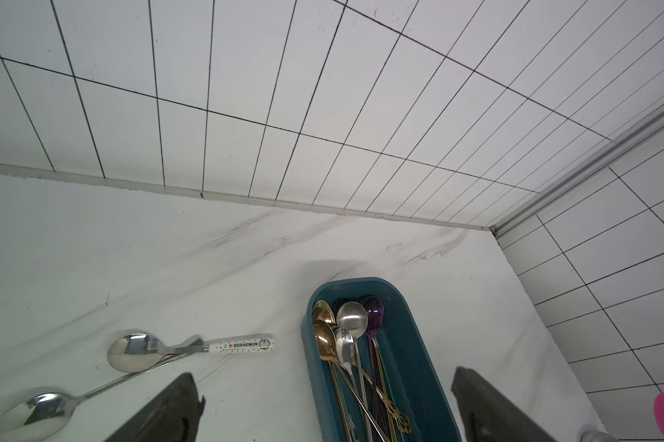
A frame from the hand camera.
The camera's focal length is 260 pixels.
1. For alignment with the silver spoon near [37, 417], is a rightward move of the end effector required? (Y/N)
N.
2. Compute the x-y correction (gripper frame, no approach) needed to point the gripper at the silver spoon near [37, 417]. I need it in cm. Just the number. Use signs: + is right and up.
[-25.0, -15.1]
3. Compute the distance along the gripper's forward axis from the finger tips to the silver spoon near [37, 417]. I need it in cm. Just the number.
7.5
